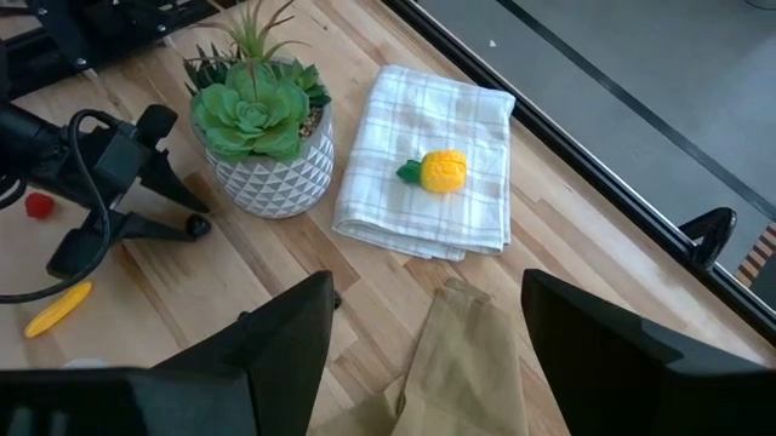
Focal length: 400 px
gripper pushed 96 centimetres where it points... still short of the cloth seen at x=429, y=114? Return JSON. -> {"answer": false}
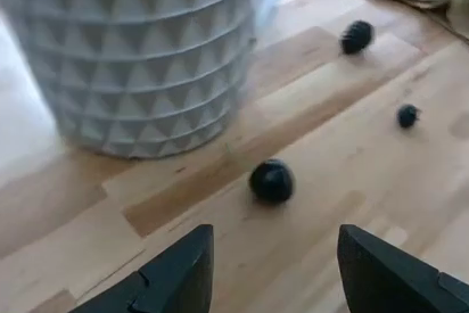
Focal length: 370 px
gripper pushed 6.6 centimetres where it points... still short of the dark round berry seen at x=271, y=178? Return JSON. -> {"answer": true}
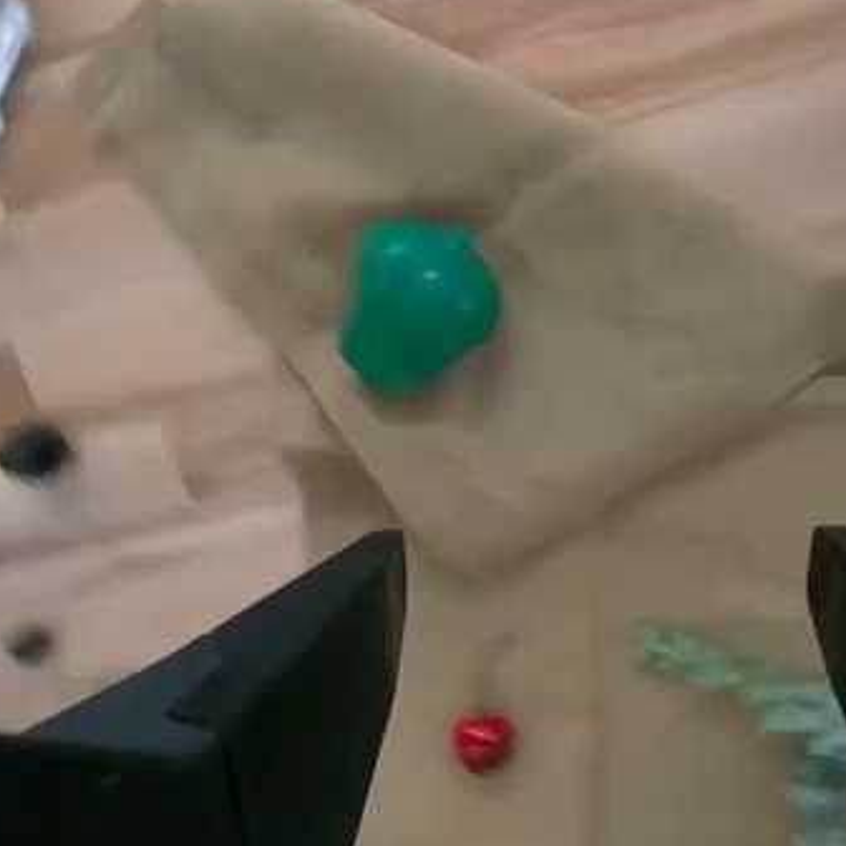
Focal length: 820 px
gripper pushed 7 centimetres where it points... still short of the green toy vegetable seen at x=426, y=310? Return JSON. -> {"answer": true}
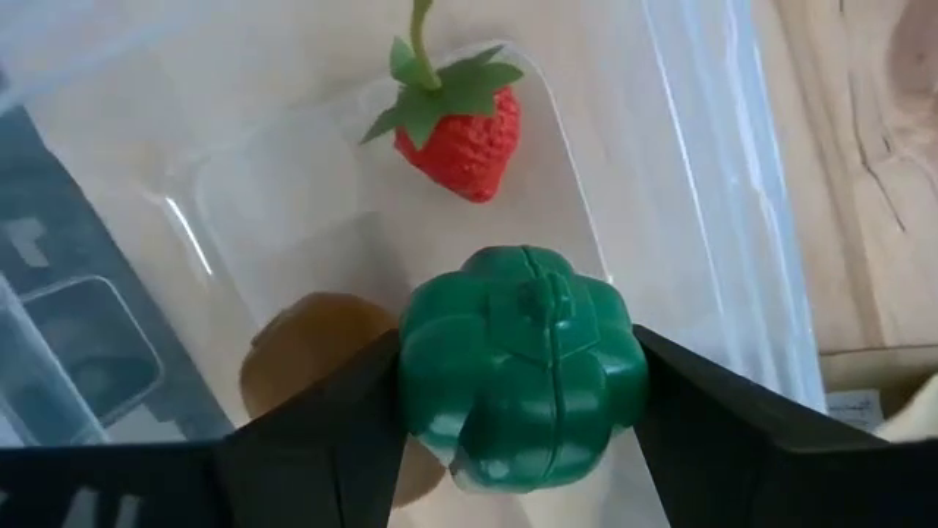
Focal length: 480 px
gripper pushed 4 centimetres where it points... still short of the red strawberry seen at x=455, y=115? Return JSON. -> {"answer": false}
